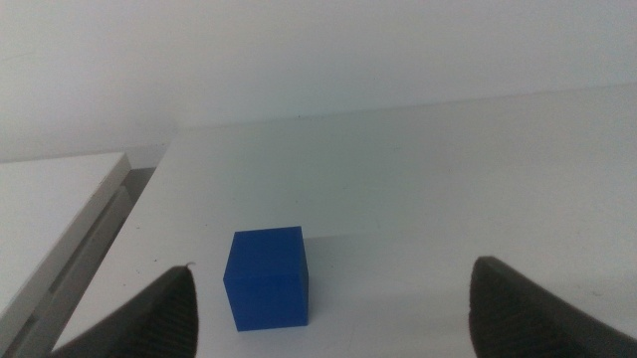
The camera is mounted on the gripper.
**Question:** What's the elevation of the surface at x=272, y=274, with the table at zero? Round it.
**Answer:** 2 inches

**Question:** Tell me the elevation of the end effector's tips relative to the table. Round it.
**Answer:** 6 inches

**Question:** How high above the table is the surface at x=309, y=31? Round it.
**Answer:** 5 inches

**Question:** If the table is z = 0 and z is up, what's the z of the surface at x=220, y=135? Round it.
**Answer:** 0 inches

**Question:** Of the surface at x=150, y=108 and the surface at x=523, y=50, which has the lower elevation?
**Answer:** the surface at x=150, y=108

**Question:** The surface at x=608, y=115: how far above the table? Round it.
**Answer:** 0 inches

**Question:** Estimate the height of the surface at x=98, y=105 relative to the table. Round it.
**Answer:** 2 inches

